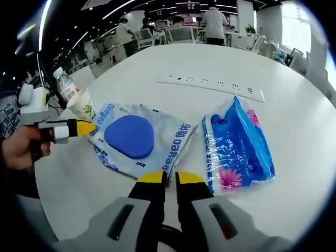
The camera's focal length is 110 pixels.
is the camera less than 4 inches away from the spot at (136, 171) No.
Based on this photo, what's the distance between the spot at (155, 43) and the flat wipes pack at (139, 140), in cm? 286.7
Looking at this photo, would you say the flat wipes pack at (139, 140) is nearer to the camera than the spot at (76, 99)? Yes.
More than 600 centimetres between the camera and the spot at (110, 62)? No.
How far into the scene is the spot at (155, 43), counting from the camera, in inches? 86.0
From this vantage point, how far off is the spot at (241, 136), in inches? 4.8
